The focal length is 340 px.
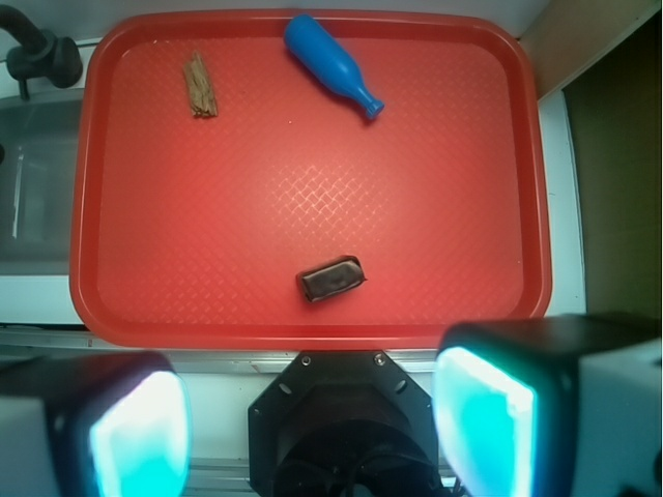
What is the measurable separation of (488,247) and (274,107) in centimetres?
23.1

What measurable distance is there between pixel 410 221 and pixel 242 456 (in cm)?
24.8

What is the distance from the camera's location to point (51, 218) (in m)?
0.297

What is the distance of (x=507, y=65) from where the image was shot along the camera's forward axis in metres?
0.316

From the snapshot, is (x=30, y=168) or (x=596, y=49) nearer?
(x=596, y=49)

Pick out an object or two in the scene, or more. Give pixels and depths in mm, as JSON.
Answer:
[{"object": "chip", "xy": [200, 85], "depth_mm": 293}]

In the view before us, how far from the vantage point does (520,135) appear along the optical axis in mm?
308

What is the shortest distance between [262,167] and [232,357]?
167mm

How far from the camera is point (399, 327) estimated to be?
29.2cm

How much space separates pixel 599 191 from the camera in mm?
290

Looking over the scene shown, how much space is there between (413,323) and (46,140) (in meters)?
0.379

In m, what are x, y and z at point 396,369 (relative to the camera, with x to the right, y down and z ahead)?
(0.065, 0.093, 0.272)

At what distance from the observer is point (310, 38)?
28.5 cm

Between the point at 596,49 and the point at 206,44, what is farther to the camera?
the point at 206,44

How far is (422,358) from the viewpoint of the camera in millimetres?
292

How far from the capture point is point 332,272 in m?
0.256

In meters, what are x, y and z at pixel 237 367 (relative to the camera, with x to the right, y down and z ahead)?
(-0.065, 0.096, 0.288)

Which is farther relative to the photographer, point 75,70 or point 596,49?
point 75,70
